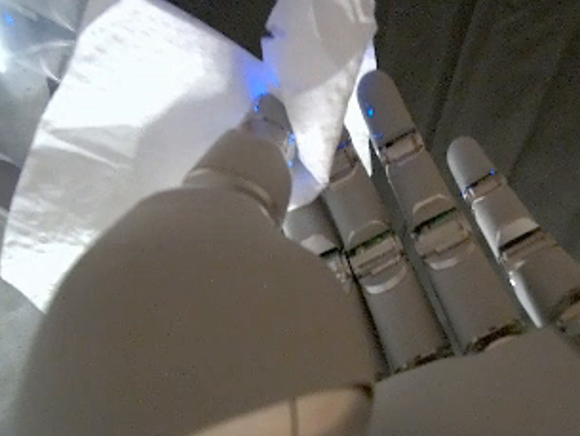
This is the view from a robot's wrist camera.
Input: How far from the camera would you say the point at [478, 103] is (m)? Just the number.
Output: 0.475
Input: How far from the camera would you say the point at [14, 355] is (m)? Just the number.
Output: 1.195
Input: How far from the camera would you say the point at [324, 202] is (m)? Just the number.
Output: 0.129
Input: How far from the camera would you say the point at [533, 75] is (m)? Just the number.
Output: 0.433
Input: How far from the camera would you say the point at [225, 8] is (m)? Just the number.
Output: 0.652
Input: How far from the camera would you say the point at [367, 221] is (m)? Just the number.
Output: 0.121
